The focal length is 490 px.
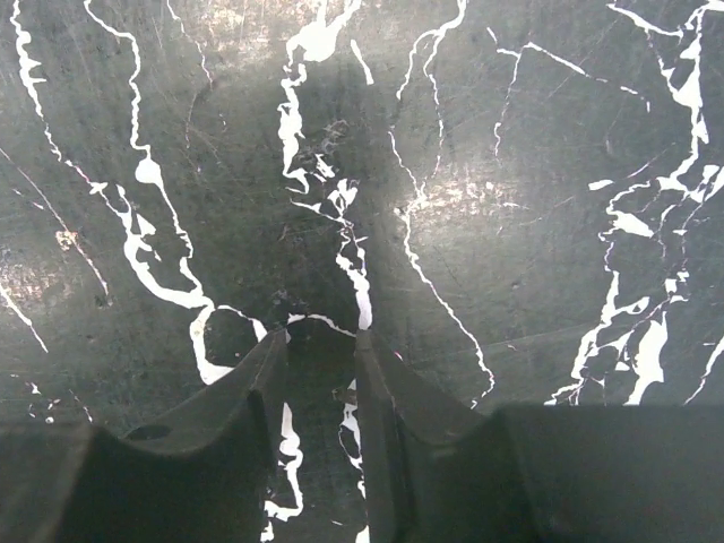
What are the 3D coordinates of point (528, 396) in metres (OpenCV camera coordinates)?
(0.055, 0.041, 0.166)

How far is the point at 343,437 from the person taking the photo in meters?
0.166

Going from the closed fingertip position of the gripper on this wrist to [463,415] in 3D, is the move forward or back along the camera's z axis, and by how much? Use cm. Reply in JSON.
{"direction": "back", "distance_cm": 6.6}

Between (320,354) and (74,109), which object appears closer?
(74,109)

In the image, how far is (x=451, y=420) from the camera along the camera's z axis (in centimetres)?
7.8

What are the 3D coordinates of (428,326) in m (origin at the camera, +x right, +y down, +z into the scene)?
(0.020, 0.017, 0.153)

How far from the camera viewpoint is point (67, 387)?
151 mm

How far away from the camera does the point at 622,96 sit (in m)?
0.134

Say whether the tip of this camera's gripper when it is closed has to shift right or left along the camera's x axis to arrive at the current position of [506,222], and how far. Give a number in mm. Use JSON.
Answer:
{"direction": "right", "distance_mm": 53}

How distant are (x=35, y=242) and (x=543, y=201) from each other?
14.5cm

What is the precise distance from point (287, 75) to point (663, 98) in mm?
99

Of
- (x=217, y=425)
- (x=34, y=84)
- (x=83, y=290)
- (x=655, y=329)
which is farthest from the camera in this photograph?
(x=655, y=329)

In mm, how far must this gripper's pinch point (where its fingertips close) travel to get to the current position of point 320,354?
7

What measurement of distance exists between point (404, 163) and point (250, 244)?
0.160 ft

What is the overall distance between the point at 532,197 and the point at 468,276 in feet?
0.093

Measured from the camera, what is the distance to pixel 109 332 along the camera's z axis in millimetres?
145

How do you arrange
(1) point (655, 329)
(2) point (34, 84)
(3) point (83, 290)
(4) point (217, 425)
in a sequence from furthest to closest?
(1) point (655, 329) > (3) point (83, 290) > (2) point (34, 84) > (4) point (217, 425)

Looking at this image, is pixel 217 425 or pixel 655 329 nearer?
pixel 217 425

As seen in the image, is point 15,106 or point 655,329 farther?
point 655,329

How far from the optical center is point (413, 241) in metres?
0.143

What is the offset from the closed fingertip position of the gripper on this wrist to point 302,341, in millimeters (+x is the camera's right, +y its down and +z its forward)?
(-6, 1, 3)

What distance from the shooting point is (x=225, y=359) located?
151 millimetres

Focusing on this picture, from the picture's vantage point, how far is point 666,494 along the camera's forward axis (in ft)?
0.105

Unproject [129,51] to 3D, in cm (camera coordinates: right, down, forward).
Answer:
(-5.8, -5.5, 11.9)

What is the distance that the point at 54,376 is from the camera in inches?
5.85

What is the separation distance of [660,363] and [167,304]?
15.8 centimetres
